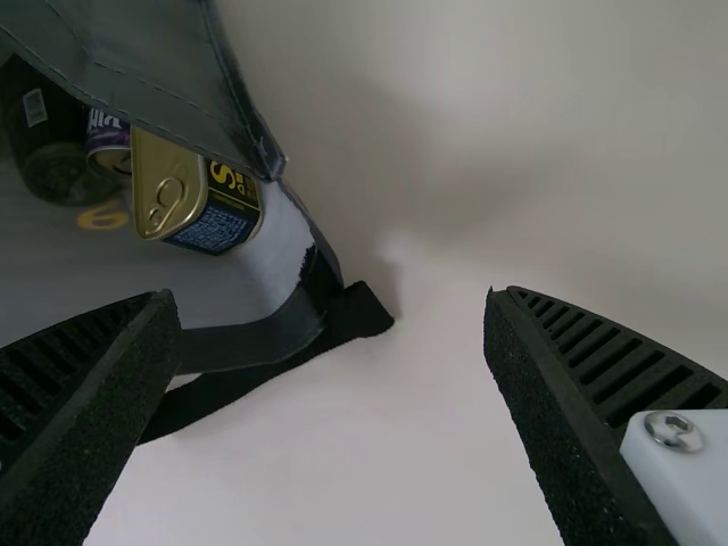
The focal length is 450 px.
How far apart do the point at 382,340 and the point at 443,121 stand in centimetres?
11.5

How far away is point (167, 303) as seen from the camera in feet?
0.36

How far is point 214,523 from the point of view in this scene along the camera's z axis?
0.772 ft

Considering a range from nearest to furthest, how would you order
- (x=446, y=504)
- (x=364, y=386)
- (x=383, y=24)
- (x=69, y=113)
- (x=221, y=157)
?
1. (x=221, y=157)
2. (x=446, y=504)
3. (x=364, y=386)
4. (x=383, y=24)
5. (x=69, y=113)

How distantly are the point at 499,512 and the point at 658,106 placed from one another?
177mm

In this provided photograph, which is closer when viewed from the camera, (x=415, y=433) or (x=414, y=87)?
(x=415, y=433)

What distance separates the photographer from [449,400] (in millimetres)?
194

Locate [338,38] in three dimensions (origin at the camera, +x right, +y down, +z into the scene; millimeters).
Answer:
(-16, -144, 274)

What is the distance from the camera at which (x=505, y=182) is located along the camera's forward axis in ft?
0.67

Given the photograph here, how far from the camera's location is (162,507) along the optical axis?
254 millimetres

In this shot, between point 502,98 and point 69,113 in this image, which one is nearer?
point 502,98

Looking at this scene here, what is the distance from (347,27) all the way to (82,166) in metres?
0.21

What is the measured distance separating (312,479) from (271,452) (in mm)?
28

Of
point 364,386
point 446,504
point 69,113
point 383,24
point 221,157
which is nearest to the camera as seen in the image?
point 221,157

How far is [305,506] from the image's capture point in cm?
21.4

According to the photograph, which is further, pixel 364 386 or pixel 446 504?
pixel 364 386

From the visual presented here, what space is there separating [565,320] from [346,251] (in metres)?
0.15

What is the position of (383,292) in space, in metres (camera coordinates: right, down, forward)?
(0.009, 0.010, 0.221)

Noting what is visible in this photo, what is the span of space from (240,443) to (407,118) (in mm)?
195

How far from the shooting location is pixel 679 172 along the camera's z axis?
0.17m

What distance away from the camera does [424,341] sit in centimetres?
20.5

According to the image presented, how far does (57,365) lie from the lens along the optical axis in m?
0.08

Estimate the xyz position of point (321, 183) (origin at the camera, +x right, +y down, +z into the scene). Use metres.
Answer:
(-0.025, -0.050, 0.255)
